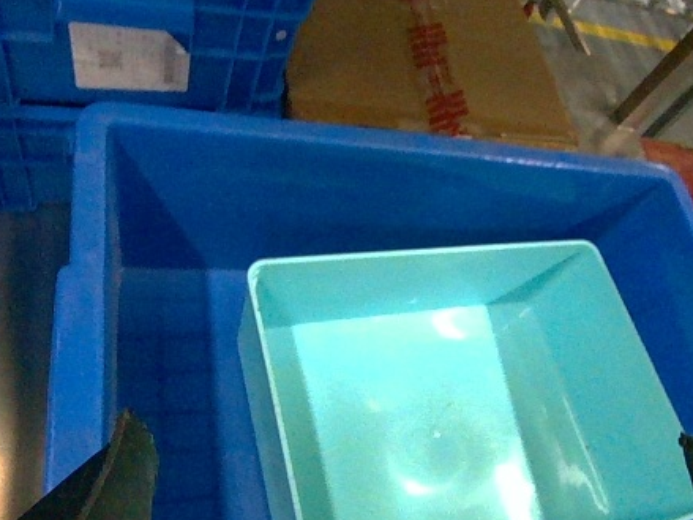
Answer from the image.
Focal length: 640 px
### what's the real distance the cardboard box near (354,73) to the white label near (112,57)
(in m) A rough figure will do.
0.28

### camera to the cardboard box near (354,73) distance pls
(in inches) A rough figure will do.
29

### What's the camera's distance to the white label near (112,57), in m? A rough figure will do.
0.53

